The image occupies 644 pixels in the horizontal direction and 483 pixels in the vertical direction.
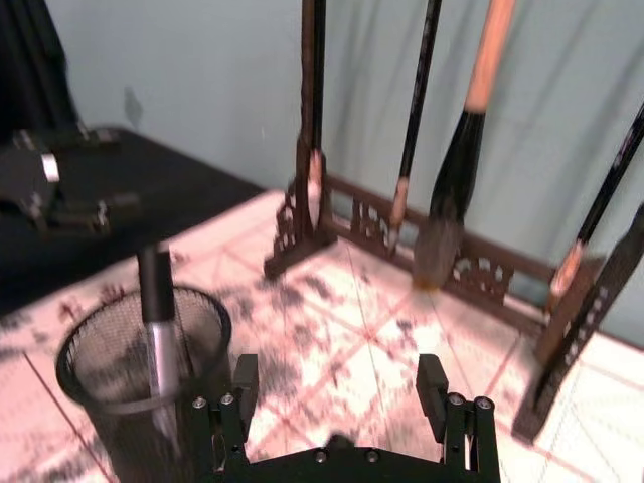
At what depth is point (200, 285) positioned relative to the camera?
448 mm

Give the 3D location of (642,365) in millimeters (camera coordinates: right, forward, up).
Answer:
(273, 332, -105)

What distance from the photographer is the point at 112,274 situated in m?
0.460

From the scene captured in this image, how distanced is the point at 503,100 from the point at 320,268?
0.252 meters

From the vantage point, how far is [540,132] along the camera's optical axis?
32.5cm

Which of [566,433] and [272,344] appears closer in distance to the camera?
[566,433]

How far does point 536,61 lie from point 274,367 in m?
0.332

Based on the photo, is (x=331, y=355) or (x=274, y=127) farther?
(x=274, y=127)

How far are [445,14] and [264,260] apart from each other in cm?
31.5

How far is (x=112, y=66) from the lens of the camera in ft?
2.449

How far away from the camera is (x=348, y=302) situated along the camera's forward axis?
0.420 meters

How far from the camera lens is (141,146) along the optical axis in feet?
2.532

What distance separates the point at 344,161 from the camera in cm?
47.3

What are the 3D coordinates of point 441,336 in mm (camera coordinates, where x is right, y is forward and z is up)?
(116, 376, -90)

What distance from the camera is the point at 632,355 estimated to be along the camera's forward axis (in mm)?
342

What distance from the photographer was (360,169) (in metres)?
0.463

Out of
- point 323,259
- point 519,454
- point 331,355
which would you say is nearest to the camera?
point 519,454

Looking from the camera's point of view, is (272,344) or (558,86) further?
(272,344)

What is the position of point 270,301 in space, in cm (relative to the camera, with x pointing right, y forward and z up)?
(-5.3, 42.5, -6.4)

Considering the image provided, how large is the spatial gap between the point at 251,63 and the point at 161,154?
31.2cm

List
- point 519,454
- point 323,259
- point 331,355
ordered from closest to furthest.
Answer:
point 519,454 → point 331,355 → point 323,259

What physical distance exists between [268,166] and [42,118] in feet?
2.028
